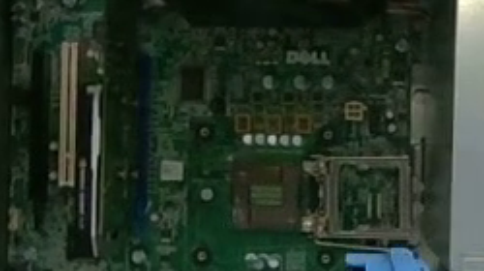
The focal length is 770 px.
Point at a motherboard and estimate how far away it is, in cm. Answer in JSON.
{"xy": [202, 165], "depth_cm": 46.6}
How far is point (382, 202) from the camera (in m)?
0.464
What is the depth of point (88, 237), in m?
0.396
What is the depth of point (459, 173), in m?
0.324
